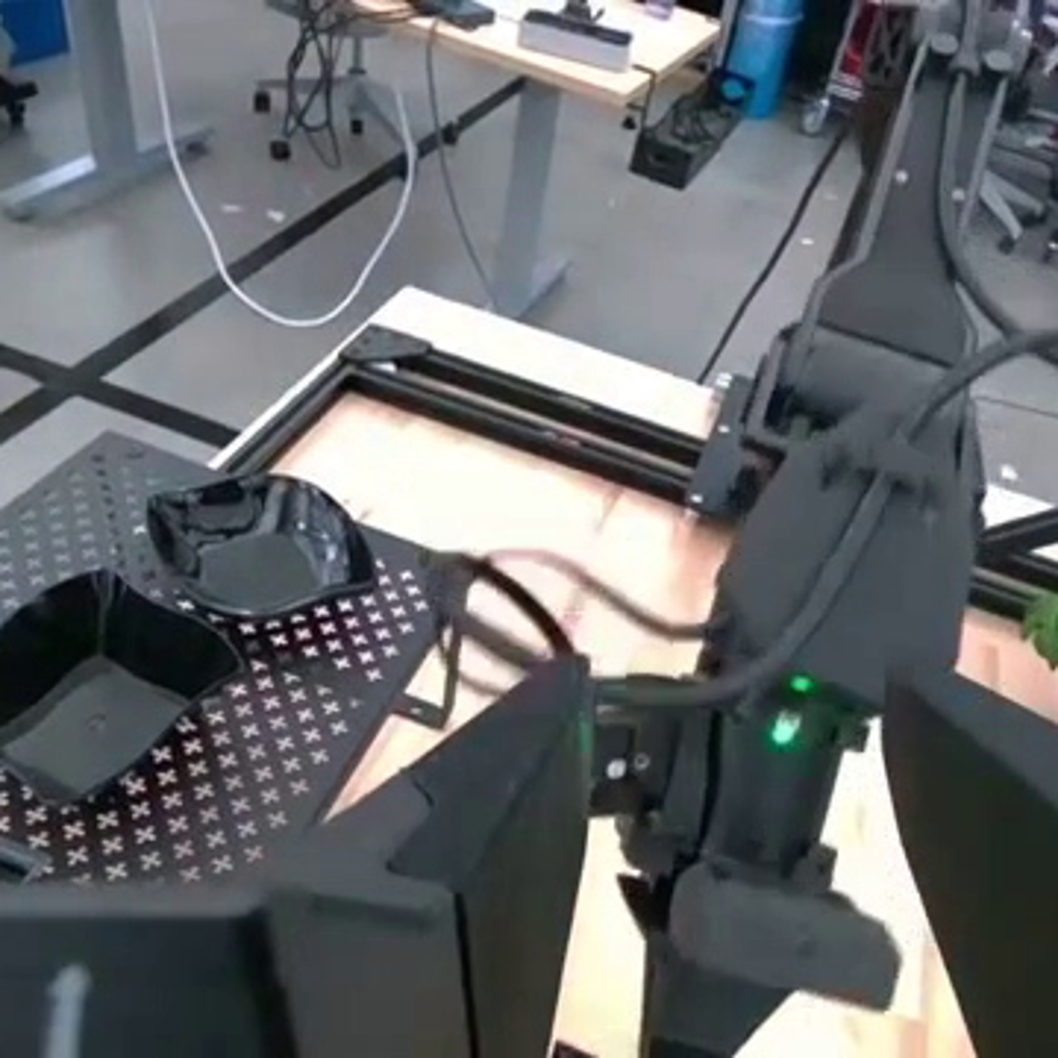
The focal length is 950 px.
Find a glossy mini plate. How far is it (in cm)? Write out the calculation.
Position in the image: (66, 692)
Opposite edges: (18, 613), (142, 754)
Span in pixels = √((142 − 18)² + (754 − 613)²) = 188 px
True span ≈ 7.4 cm
Depth = focal length × true span ÷ span in pixels = 950 × 7.4 ÷ 188 = 37.4 cm
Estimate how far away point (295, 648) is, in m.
0.433
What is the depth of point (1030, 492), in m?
2.456
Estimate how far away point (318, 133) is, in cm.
307.4
